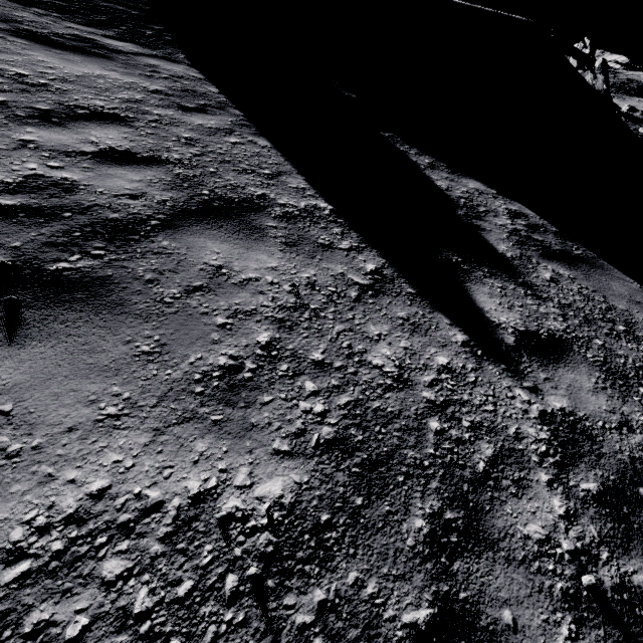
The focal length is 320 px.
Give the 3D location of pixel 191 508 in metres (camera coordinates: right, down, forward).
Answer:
(-0.51, 0.74, 1.27)

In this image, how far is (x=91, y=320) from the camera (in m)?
1.76

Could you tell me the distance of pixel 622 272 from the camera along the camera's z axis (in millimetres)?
4508

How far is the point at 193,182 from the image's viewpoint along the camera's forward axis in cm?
310

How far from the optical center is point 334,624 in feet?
3.73

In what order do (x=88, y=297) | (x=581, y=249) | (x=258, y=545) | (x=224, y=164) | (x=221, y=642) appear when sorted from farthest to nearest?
(x=581, y=249)
(x=224, y=164)
(x=88, y=297)
(x=258, y=545)
(x=221, y=642)

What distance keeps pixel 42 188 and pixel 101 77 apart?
3.27 metres

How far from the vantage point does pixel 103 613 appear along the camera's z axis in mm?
1013

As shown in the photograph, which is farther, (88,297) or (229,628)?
(88,297)

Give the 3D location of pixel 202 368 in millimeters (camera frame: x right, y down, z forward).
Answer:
(-639, 251, 1727)

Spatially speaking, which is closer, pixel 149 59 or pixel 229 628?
pixel 229 628

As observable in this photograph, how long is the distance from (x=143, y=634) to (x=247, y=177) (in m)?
3.56

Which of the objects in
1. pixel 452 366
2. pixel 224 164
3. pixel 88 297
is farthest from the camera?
pixel 224 164

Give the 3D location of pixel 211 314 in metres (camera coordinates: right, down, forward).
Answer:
(-0.69, -0.04, 2.00)

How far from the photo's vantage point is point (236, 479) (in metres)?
1.39

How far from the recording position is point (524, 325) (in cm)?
285

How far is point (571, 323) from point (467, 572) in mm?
2693

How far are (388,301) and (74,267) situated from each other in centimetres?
215

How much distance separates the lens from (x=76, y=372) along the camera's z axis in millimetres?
1537

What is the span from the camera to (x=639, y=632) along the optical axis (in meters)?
1.37

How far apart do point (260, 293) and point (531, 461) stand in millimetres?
1958

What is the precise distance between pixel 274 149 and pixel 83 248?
2961mm

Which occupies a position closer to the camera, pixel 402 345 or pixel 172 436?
pixel 172 436
